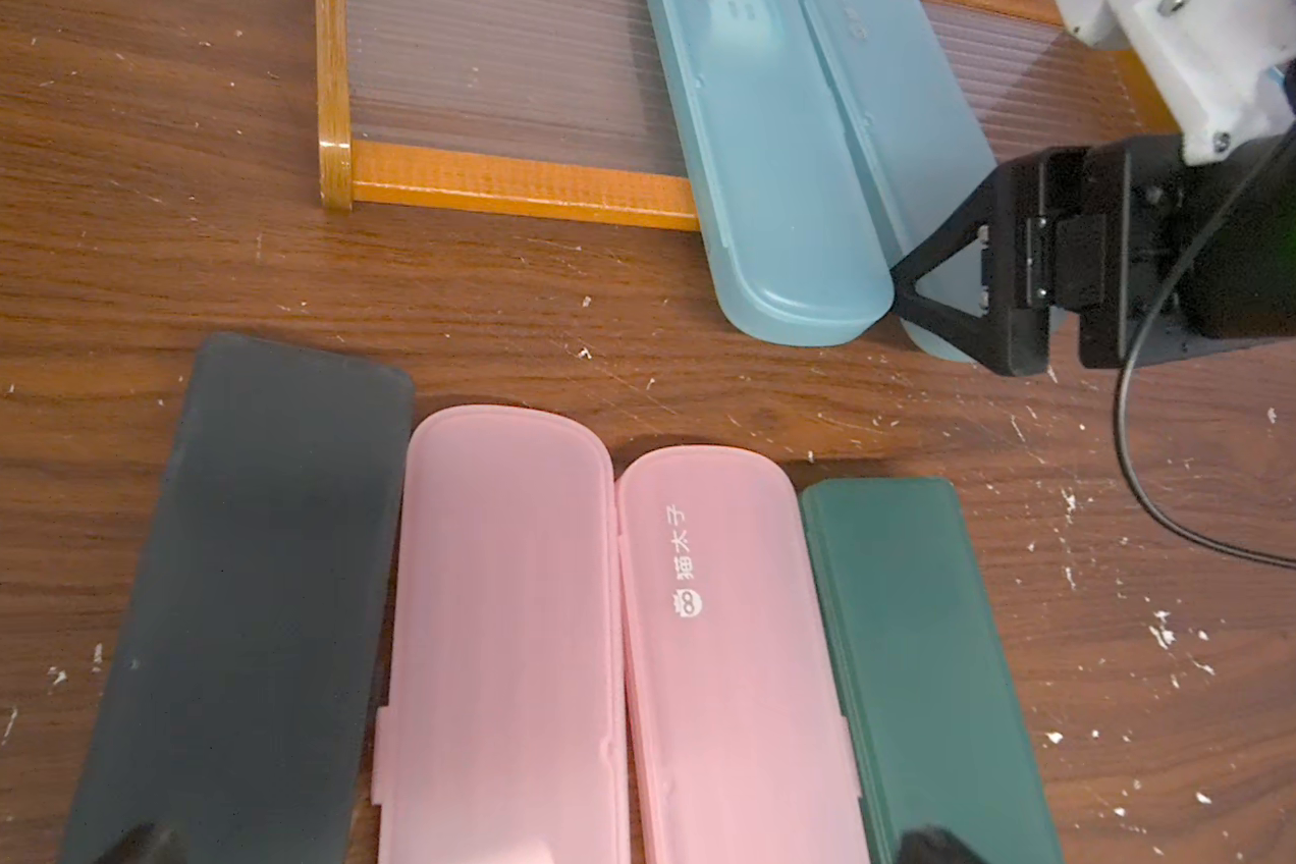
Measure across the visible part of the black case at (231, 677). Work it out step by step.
Physical span: about 7.0 cm
Opposite edges: (113, 655), (371, 705)
Span in pixels = sqrt((371 - 113)^2 + (705 - 655)^2) = 263 px
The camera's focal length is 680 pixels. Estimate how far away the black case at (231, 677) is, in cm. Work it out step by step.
Distance = focal length * physical span / span in pixels = 680 * 7.0 / 263 = 18.1 cm
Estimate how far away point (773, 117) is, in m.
0.308
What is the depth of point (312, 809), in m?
0.182
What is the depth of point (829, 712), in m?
0.242
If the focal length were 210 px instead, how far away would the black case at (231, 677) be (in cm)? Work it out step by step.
Distance = focal length * physical span / span in pixels = 210 * 7.0 / 263 = 5.6 cm
